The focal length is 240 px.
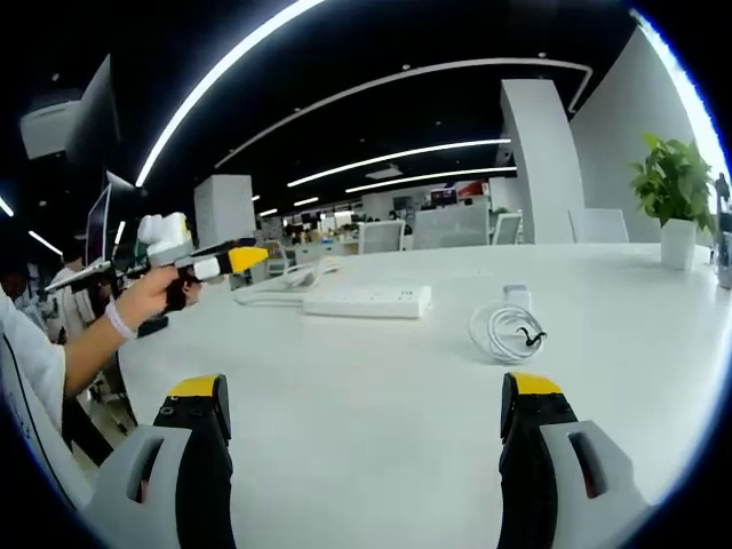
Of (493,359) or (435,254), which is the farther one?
(435,254)

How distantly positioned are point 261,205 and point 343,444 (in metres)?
5.840

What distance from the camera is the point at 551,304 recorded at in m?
0.298

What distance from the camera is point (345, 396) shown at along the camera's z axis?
0.602ft

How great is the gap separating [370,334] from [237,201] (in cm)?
481.6

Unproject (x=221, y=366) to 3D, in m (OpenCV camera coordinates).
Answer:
(-0.171, 0.114, 0.236)

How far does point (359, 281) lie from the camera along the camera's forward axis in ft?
2.063

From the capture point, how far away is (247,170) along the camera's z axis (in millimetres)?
4270

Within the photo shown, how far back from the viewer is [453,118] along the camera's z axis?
9.998 ft

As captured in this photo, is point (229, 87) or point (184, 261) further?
point (229, 87)

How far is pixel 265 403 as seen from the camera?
17.5 cm

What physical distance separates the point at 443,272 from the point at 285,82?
2808 mm

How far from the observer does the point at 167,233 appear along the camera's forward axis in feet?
0.808

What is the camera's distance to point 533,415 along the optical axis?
0.199 feet

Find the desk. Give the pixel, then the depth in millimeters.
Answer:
(378, 400), 173 millimeters

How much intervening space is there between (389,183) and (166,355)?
16.281 ft

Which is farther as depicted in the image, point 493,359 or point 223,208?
point 223,208

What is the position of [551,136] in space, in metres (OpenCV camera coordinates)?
(2.199, -1.586, 1.846)
